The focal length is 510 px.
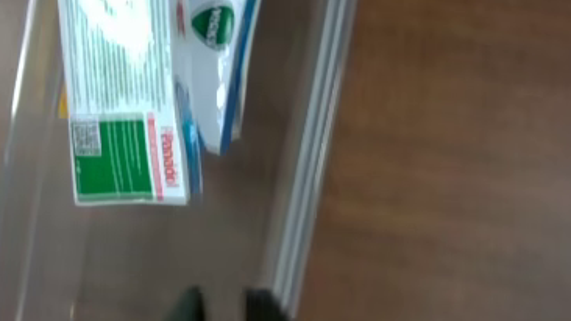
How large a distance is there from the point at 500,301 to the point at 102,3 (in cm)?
27.5

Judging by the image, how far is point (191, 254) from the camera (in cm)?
30.9

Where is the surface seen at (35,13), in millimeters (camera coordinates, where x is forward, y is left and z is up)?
(294, 155, 91)

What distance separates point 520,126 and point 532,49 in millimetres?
46

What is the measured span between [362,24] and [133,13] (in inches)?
5.97

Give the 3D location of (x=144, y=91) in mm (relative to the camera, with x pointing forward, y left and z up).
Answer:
(196, 56, 28)

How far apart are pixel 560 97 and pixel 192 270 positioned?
0.240 meters

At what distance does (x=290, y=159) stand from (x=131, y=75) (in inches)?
5.16

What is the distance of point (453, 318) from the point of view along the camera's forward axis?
0.317 meters

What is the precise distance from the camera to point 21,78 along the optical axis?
11.74 inches

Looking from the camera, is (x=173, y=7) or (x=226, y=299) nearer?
(x=173, y=7)

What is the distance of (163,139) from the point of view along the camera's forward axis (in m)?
0.199

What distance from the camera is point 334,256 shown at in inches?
12.26

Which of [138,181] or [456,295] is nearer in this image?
[138,181]

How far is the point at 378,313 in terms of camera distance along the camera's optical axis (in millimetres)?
315

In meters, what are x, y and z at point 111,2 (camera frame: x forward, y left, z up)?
(0.193, 0.070, 0.063)

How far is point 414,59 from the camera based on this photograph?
11.89 inches

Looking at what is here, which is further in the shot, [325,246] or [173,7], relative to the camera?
[325,246]

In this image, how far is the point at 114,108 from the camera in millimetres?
198

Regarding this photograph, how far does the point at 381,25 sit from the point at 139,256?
0.661 ft

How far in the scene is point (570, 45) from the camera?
0.304m
